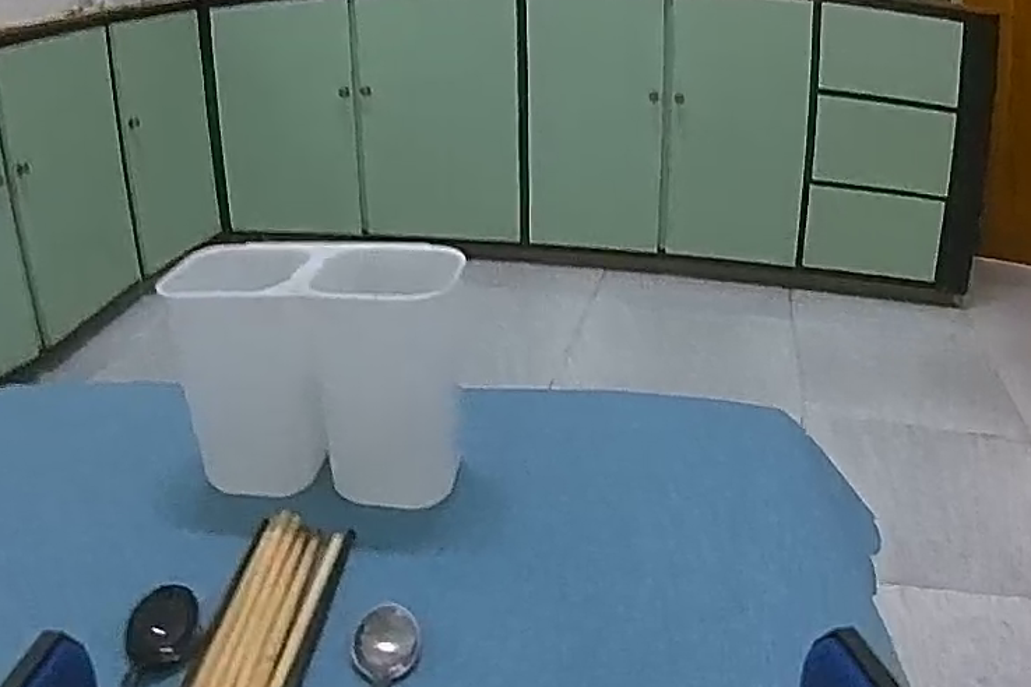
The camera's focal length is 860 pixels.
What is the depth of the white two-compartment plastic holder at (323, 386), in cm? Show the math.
Real size ~ 14.5 cm
Edges: (177, 369), (460, 378)
Size in the image = sqrt((460 - 177)**2 + (378 - 369)**2) = 283 px
Distance from the camera = focal length * real size / size in the image = 860 * 14.5 / 283 = 44.1 cm
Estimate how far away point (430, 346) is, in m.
0.402
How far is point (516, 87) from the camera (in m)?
2.042
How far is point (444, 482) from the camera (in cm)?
44.6
